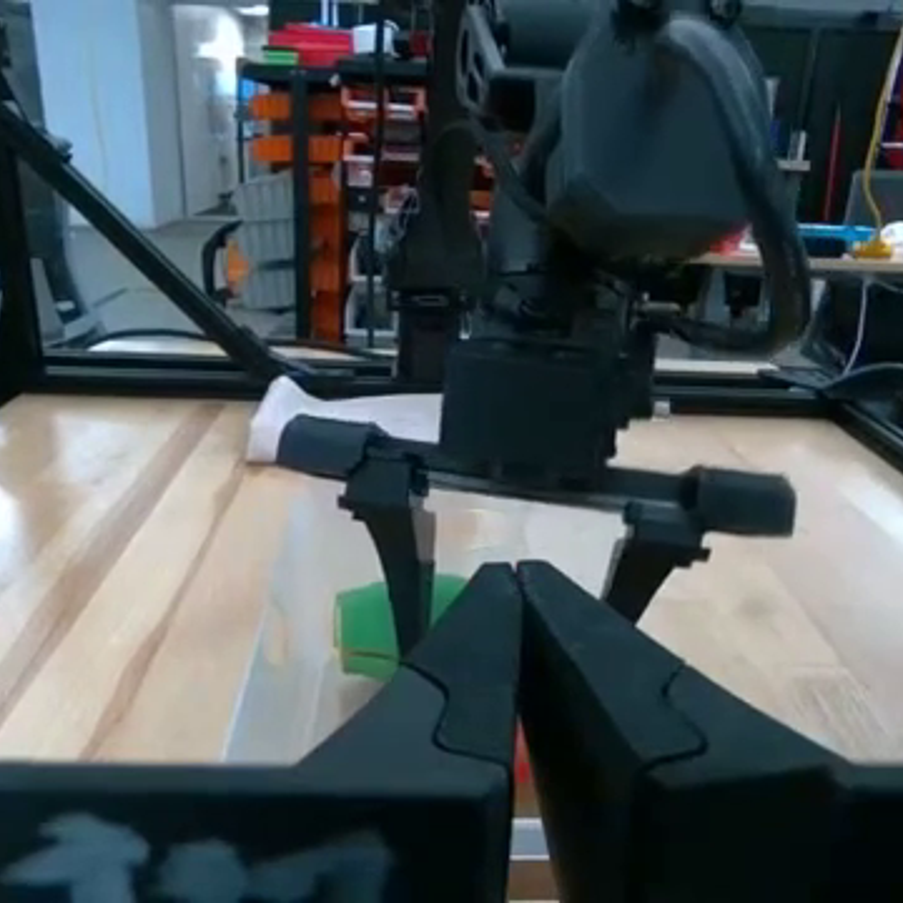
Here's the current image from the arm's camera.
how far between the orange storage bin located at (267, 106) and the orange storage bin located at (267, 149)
116 mm
